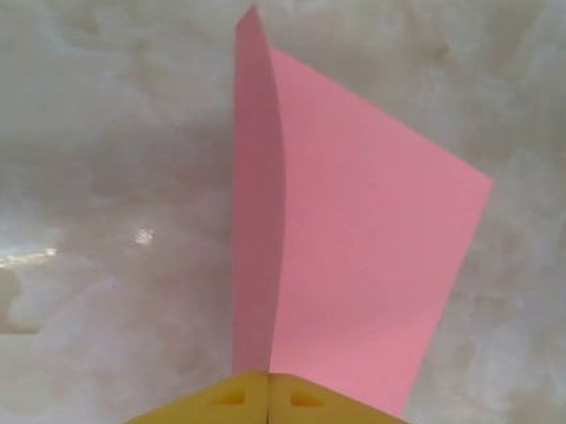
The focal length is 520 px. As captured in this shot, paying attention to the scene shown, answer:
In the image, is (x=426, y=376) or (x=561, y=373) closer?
(x=426, y=376)

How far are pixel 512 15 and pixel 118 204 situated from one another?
0.206 meters

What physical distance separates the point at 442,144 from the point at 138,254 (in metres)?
0.142

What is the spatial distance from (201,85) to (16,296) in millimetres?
102

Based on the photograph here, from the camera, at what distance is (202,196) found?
0.651ft

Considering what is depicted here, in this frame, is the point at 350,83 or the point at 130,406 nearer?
the point at 130,406

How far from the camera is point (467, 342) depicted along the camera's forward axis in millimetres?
240

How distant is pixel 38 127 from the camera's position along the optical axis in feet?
0.585

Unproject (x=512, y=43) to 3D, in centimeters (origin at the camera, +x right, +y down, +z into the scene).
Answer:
(11.1, -8.2, 25.2)

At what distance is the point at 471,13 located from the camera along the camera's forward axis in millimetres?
244

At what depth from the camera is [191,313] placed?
0.645ft

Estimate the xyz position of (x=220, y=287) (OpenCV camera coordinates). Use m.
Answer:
(-0.024, 0.029, 0.201)

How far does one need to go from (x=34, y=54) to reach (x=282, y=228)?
124 millimetres

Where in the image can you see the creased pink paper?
(359, 246)

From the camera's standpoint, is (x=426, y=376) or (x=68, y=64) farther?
(x=426, y=376)

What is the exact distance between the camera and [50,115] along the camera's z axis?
180 mm

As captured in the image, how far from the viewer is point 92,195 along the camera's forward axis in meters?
0.184

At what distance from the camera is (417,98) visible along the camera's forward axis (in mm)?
233
